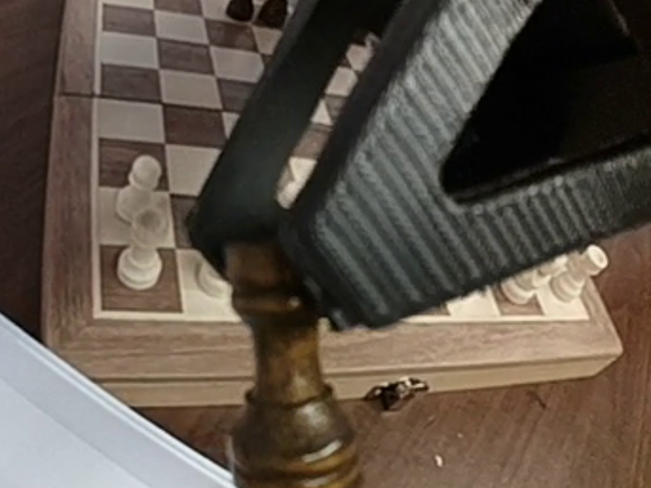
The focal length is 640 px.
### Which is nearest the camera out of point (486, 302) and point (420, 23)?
Comparing point (486, 302) and point (420, 23), the smaller distance from the camera belongs to point (420, 23).

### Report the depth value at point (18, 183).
Relative to the camera, point (18, 183) sits at a depth of 26.8 cm.

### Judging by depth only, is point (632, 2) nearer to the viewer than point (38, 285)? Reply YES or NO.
YES

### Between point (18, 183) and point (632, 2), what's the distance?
Straight-line distance, point (18, 183) to point (632, 2): 26.5 cm.

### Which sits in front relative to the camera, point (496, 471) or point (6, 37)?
From the camera's viewpoint, the closer of point (496, 471) and point (6, 37) is point (496, 471).

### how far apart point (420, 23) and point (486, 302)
The segment joining point (420, 23) and point (486, 302) has a length of 25.3 cm.

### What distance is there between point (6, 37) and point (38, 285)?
The straight-line distance between point (6, 37) and point (38, 285) is 17.5 cm.

